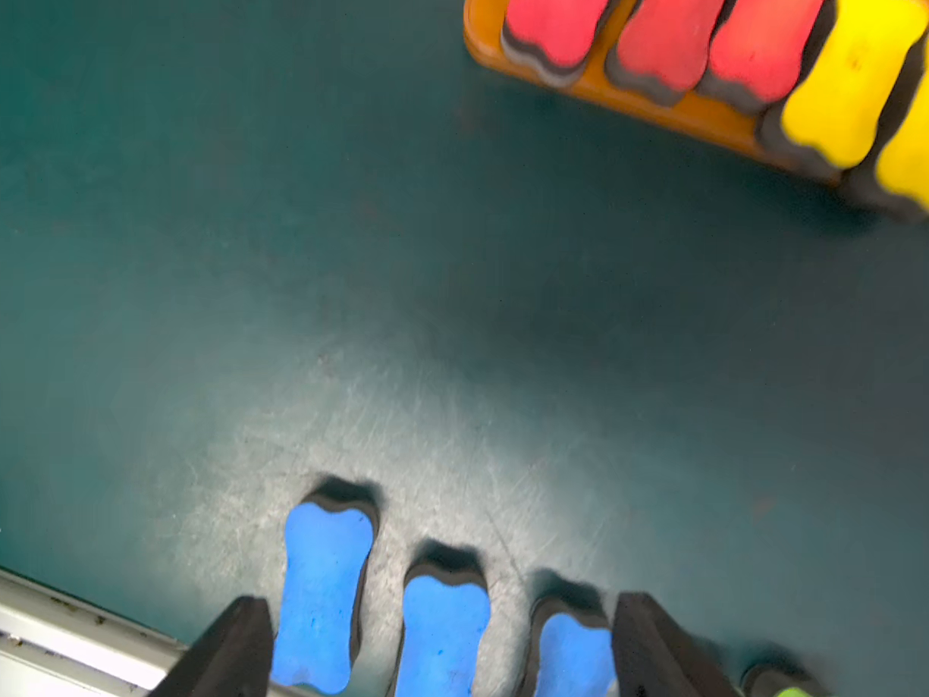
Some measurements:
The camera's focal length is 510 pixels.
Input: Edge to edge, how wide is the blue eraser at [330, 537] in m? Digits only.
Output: 0.032
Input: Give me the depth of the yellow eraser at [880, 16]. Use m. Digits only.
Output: 0.209
